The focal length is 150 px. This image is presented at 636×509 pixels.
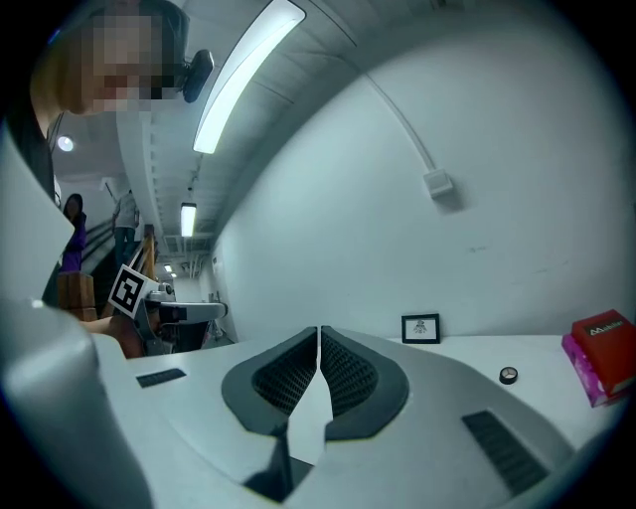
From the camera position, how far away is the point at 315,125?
32.14 inches

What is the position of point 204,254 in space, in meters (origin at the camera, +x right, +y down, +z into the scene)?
(-3.195, 0.006, 3.630)

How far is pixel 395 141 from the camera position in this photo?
0.53 metres

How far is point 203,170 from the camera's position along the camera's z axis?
4.592 ft

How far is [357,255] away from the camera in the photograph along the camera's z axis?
71.1cm

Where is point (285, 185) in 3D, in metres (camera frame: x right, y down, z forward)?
(-0.242, -0.520, 1.053)

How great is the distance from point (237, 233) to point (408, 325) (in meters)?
2.00

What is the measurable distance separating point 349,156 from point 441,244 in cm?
59.8

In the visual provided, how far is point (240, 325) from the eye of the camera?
2.01 m

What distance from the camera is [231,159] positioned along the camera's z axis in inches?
56.23

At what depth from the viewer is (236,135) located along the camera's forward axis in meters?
1.15

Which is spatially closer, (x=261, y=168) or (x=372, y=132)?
(x=372, y=132)

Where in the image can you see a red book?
[601, 355]

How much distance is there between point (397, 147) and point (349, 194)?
31.1cm

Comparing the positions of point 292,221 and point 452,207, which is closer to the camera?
point 452,207

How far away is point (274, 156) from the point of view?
114.3cm

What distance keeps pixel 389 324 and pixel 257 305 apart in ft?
4.38

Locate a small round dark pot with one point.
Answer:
(509, 375)

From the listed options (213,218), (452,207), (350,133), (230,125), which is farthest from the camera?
(213,218)
